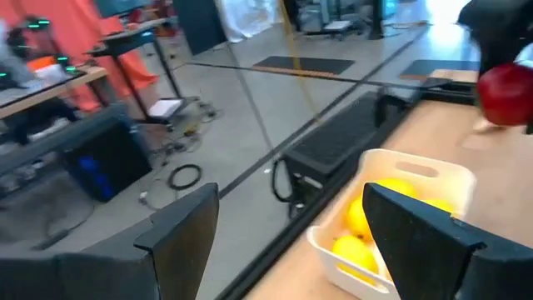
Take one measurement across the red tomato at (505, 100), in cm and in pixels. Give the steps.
Real size ≈ 6.6 cm
Edges: (505, 64), (505, 125)
Size in pixels = 125 - 64 = 61 px
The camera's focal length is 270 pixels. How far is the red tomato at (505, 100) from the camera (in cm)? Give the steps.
Distance from the camera = focal length · real size / size in pixels = 270 · 6.6 / 61 = 29.2 cm
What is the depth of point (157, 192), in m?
1.999
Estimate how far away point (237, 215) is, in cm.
163.7
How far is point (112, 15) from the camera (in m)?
2.536
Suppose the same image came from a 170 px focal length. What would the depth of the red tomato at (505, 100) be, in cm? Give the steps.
Distance from the camera = focal length · real size / size in pixels = 170 · 6.6 / 61 = 18.4 cm
